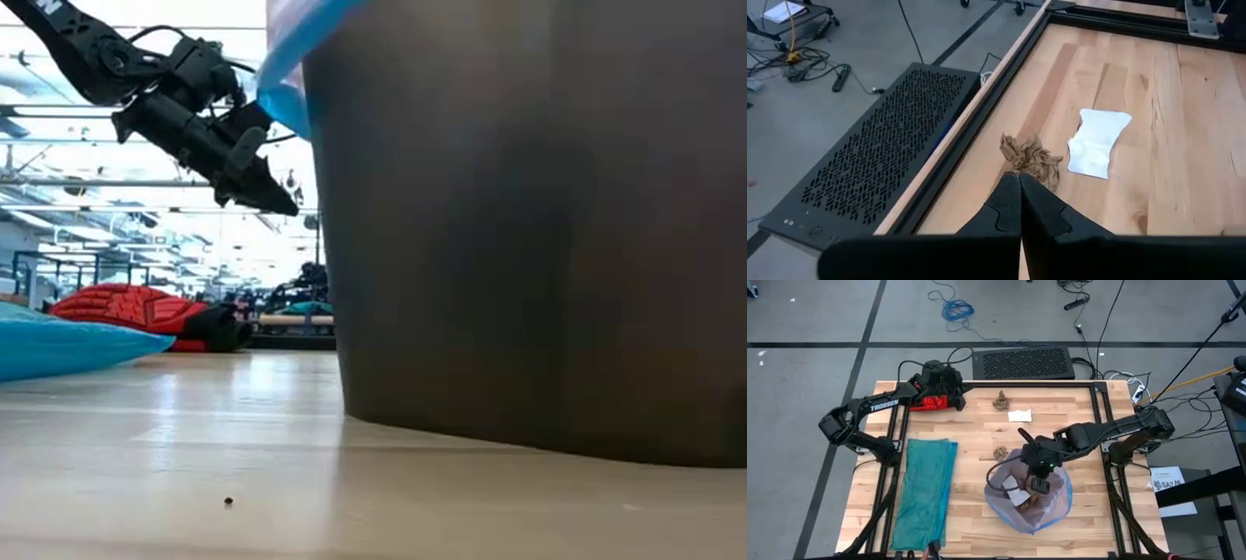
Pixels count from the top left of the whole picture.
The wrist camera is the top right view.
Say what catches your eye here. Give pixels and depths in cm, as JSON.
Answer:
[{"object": "scrap", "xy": [1096, 141], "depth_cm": 35.1}]

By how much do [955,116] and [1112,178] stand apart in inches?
18.52

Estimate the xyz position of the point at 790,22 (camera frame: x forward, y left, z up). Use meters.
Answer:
(2.212, 1.842, 1.063)

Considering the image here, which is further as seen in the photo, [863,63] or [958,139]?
[863,63]

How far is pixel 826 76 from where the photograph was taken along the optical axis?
1917mm

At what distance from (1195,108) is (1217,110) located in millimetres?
32

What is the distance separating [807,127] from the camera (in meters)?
1.555

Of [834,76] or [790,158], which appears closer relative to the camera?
[790,158]

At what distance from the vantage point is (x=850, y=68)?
197.4 centimetres

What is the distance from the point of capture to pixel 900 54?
2087 mm

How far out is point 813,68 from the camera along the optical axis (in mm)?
1987

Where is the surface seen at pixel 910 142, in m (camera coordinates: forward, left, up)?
(0.631, 0.220, 0.000)

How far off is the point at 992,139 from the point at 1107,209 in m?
0.174

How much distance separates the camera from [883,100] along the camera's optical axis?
0.742 metres

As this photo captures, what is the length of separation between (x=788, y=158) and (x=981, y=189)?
1579mm

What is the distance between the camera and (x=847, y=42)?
2268mm

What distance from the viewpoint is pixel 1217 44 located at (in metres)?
0.492

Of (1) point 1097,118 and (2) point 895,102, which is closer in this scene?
(1) point 1097,118
